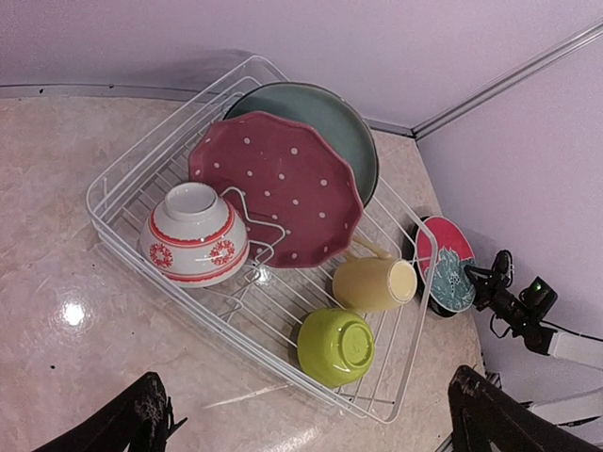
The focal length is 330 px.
Query: To grab the pale yellow cup, do I steer left or right?
Result: Right.
Query: how much to nudge the hand left or right for the dish rack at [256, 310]
Result: 58 millimetres left.
Query: how much sideways and how much vertical for the gripper to target the teal plate at [308, 104]
Result: 7 millimetres right / 57 millimetres up.
Query: you're the gripper. is the pink-dotted plate at [298, 185] less than 370 millimetres from your fingertips? Yes or no?
Result: Yes.
Query: Give the lateral move that would center the gripper on the lime green bowl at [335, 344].
Result: 40 millimetres right.
